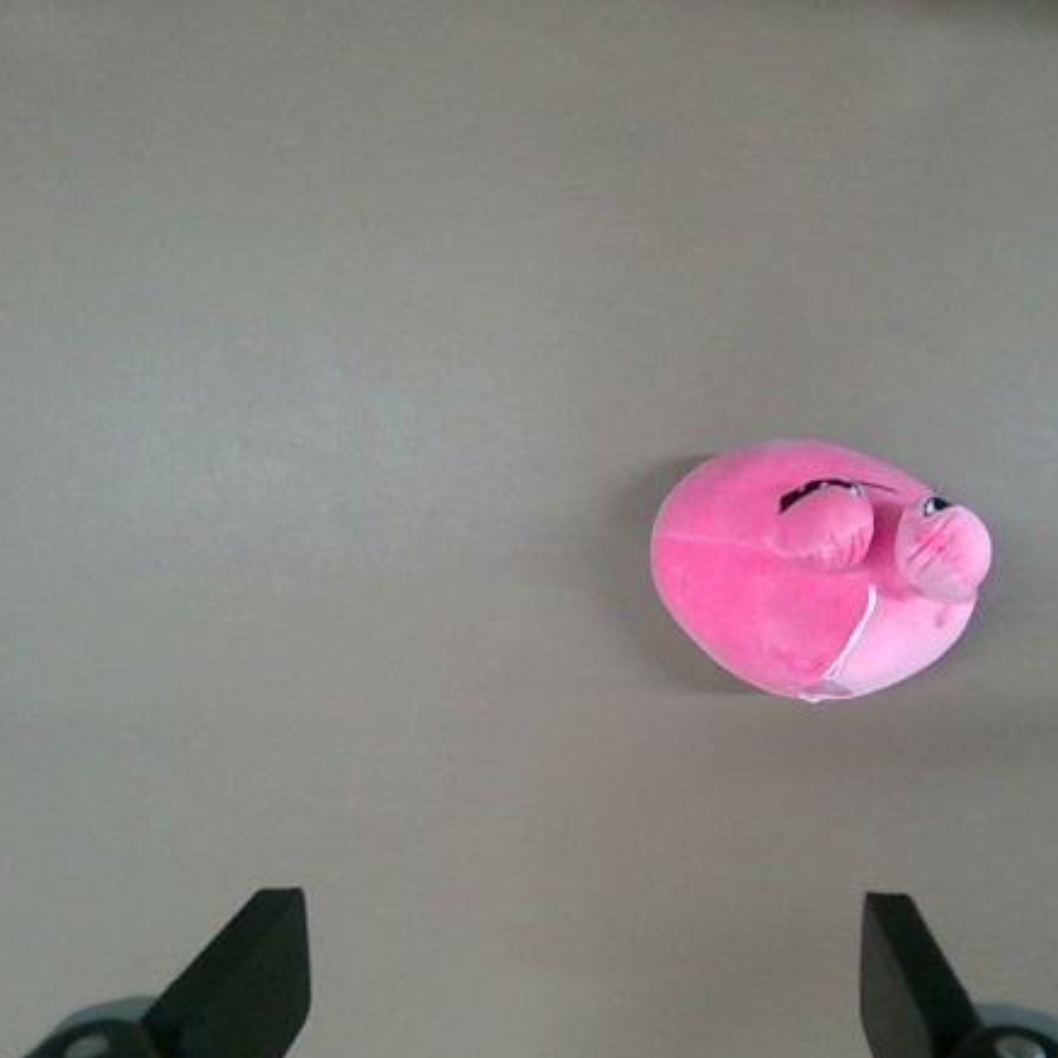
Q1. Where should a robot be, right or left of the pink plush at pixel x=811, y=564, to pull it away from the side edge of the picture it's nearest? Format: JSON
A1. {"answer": "left"}

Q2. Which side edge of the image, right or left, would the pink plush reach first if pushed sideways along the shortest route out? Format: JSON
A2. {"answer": "right"}

